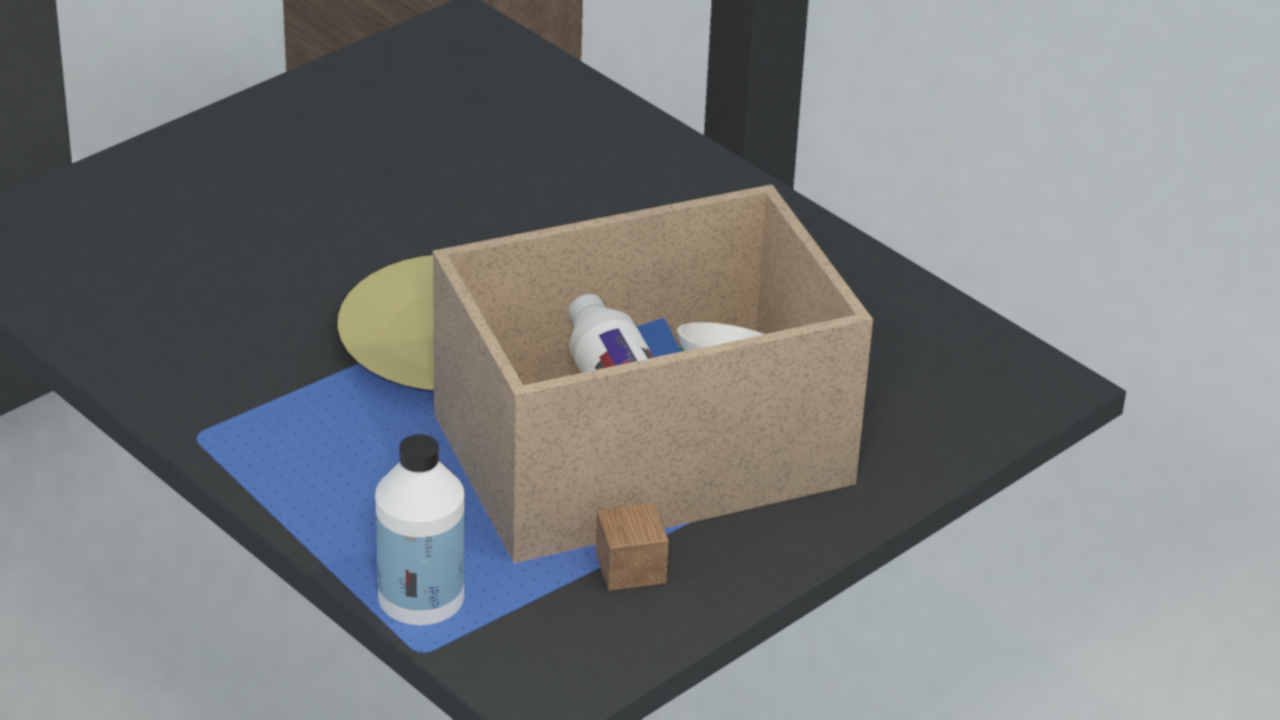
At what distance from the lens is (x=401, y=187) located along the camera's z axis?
9.078 feet

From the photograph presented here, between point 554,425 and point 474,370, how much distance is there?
10.2 centimetres

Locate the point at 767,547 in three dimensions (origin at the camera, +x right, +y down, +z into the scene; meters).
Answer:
(0.103, 0.151, 2.379)

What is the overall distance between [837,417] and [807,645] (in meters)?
1.198

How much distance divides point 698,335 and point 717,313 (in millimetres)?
76

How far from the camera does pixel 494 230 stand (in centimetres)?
271.7

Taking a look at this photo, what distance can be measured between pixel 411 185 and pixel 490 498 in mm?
487

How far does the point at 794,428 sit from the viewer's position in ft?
7.810

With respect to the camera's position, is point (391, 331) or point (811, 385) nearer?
point (811, 385)

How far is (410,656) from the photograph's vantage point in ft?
7.426

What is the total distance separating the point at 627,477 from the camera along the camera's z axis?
2343 mm

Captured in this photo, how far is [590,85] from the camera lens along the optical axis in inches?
114.96

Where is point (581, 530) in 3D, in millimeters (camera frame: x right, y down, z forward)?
(-47, 136, 2358)

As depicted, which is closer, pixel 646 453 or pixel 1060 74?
pixel 646 453

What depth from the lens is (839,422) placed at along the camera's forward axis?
2.396 m

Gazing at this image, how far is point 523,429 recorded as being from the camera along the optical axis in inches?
89.44

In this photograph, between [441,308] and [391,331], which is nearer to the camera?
[441,308]
